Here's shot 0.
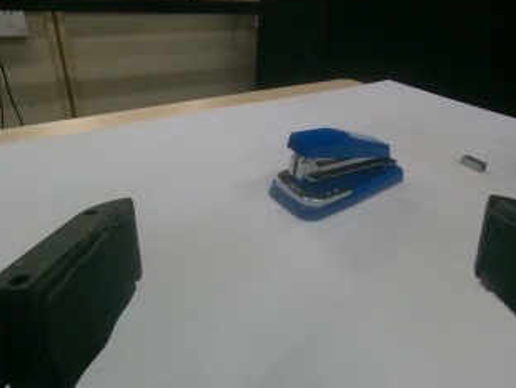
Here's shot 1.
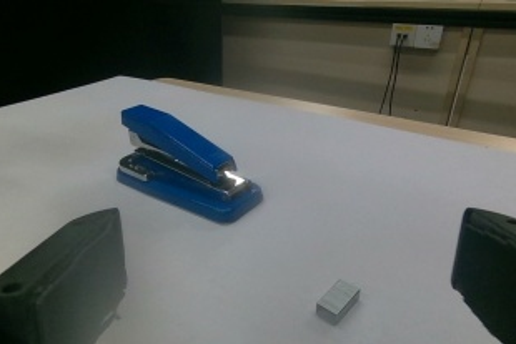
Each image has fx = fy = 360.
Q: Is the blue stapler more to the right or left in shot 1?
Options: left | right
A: left
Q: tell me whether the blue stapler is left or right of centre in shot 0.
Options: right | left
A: right
